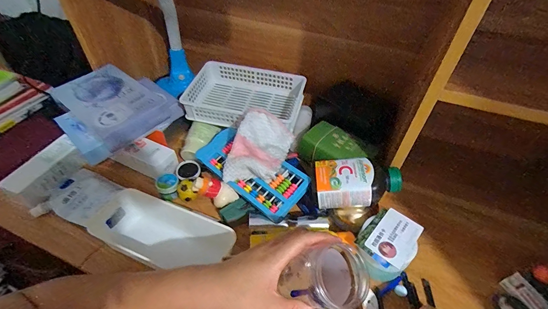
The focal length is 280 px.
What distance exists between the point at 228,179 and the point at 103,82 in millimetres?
337

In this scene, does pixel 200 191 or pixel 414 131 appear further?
pixel 200 191

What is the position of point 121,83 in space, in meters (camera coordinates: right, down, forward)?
(-0.305, -0.142, 0.554)

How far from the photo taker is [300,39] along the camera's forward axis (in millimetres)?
652

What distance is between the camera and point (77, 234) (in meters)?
0.462

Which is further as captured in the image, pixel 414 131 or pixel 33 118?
pixel 33 118

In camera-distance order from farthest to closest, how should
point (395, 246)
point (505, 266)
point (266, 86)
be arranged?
point (266, 86) > point (505, 266) > point (395, 246)

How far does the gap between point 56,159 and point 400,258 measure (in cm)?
61.0

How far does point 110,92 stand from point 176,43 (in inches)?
9.38

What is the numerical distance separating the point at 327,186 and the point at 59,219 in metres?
0.457

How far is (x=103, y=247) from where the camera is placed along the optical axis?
0.442 metres

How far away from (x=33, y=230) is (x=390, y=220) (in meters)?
0.600

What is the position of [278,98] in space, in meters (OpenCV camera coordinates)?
(0.011, -0.126, 0.626)

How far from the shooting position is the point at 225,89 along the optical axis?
2.089 ft

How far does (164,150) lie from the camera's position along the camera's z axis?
53.5cm

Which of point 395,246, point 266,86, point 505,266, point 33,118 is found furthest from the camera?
point 33,118

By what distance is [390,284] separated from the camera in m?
0.416

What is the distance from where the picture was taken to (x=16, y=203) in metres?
0.481

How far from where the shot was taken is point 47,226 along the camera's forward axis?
47.7 cm

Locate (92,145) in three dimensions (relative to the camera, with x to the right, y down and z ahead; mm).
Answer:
(-322, -16, 491)

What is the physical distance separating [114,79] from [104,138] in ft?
0.479

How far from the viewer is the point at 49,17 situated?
68.9cm

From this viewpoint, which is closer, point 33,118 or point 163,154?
point 163,154
